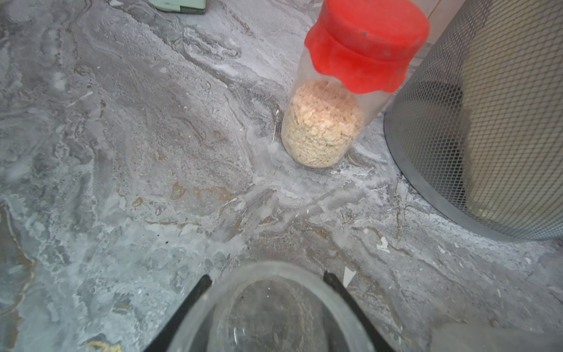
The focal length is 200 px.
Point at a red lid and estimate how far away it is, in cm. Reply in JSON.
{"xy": [366, 37], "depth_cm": 10.5}
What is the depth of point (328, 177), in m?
0.215
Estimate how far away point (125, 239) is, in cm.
16.2
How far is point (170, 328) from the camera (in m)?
0.064
